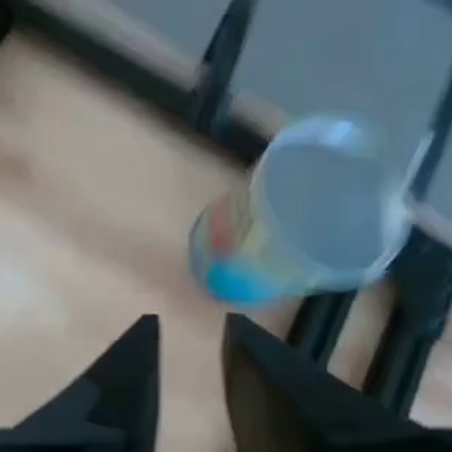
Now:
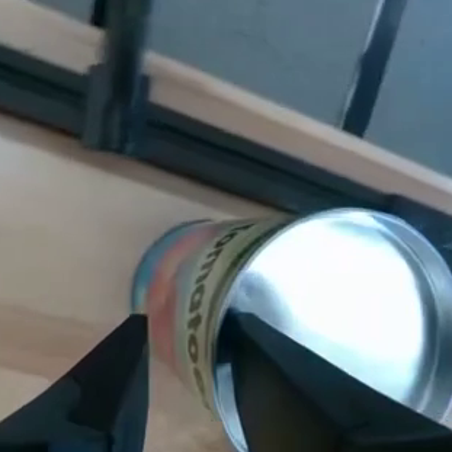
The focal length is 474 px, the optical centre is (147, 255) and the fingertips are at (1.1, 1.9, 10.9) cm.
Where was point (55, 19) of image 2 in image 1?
[181, 60]
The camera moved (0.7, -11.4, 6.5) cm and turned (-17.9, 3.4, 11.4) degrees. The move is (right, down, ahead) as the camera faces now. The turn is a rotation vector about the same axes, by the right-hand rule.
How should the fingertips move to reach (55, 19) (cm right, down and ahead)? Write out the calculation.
Same point in image 1: (181, 60)
Lens distortion: small
Corrected for the turn = (181, 60) rotated by (17.9, -3.4, -11.4) degrees = (93, -146)
Parallax in y = -146 - 19 = -165 px
Pixels from centre = -146 - 255 = -401 px
Depth = (focal length * move down - pixels from centre * move ahead) / parallax = (474 * (-11.4) - (-401) * 6.5) / (-165) = (-5403.6 - (-2606.5)) / (-165) = -2797.1 / (-165) = 17.0 cm
Right of the camera = (x - centre x) * depth / focal length = (55 - 147) * 17.0 / 474 = -3.3 cm
Down from the camera = (y - centre y) * depth / focal length = (19 - 255) * 17.0 / 474 = -8.5 cm
Offset = (right, down, depth) - fingertips = (-3.3, -8.5, 17.0) - (1.1, 1.9, 10.9) = (-4.4, -10.4, 6.1) cm
Would closing now pinch that exact spot? no
